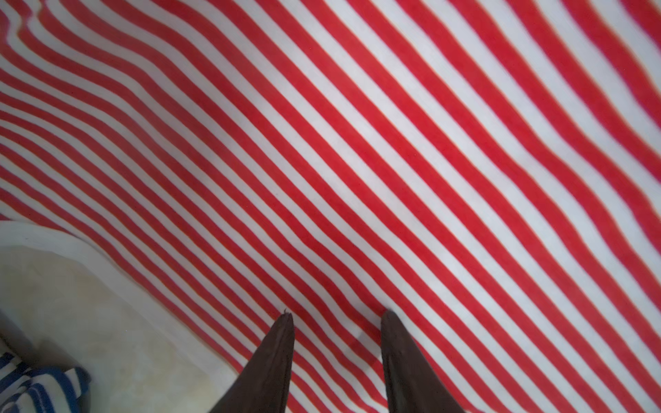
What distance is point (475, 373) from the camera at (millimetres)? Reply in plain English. The distance from the camera to point (475, 373) is 96 mm.
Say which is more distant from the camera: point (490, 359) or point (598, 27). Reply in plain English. Comparing point (598, 27) and point (490, 359), the more distant object is point (490, 359).
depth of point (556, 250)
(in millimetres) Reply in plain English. Along the camera's viewing axis, point (556, 250) is 80 mm out.
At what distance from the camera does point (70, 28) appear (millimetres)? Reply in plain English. From the viewpoint of this photo, point (70, 28) is 87 mm away.
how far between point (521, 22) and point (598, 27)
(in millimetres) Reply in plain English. A straight line from point (521, 22) to point (598, 27) would be 20 mm long.
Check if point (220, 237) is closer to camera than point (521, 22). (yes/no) no
